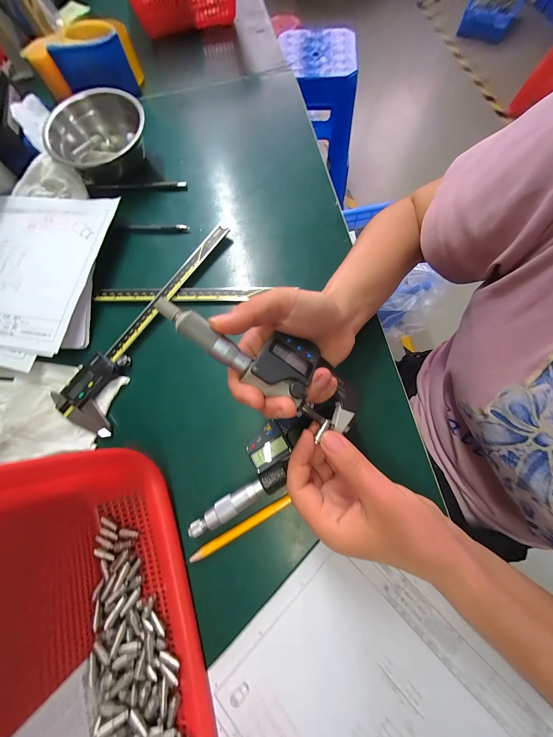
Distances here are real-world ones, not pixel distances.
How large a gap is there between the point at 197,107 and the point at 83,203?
0.25 meters

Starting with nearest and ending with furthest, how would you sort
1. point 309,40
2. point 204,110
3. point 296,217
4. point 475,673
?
point 475,673, point 296,217, point 204,110, point 309,40

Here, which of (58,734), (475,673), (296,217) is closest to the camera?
(58,734)

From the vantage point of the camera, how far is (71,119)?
0.29m

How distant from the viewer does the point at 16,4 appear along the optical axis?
12.88 inches

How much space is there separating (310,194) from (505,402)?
326 mm

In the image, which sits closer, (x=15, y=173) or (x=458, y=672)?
(x=458, y=672)

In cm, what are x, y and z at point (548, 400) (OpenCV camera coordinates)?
(17.9, 2.1, 15.4)

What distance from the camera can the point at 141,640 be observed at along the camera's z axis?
189 millimetres

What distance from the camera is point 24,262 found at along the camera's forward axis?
281 millimetres

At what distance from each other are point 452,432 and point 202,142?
20.75 inches

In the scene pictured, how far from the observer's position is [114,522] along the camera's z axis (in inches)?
8.52

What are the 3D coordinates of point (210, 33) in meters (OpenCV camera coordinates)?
(-0.114, -0.583, 0.406)

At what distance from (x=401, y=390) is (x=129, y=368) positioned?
0.31m

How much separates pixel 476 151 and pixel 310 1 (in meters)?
2.41

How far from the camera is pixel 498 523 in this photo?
10.26 inches

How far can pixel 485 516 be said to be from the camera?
0.27 m

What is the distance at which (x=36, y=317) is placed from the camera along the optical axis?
0.26 m

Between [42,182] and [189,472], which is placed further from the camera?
[42,182]

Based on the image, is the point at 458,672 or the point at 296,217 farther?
the point at 296,217

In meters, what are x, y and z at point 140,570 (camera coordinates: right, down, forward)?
(-0.120, 0.178, 0.206)

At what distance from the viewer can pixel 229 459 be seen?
0.23 meters

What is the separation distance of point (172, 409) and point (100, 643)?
0.19 metres
